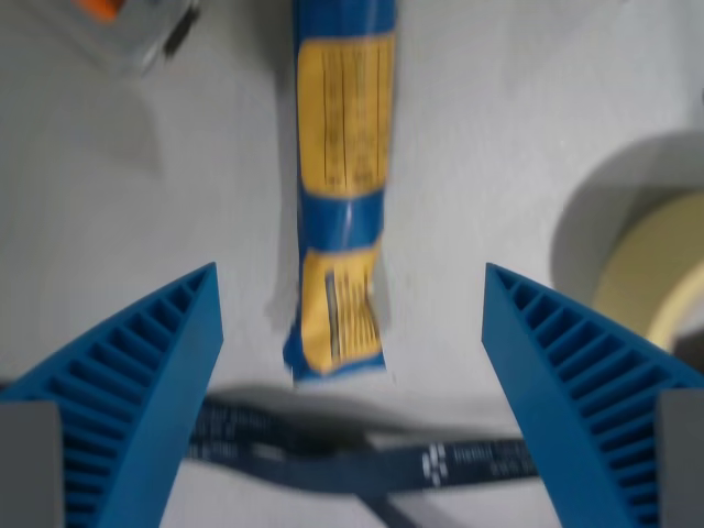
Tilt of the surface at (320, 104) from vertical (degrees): 70
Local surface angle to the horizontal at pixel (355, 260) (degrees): 17
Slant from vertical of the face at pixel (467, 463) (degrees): 50
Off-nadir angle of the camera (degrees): 21
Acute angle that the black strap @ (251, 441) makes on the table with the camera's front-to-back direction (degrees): 82
